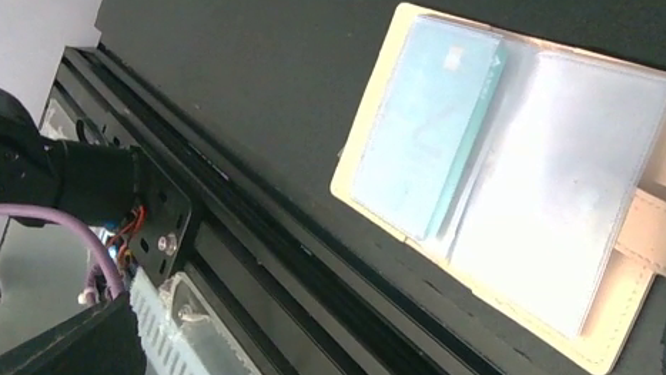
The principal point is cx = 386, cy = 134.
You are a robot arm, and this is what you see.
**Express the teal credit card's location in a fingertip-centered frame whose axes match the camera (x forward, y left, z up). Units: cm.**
(15.4, -2.2, 5.3)

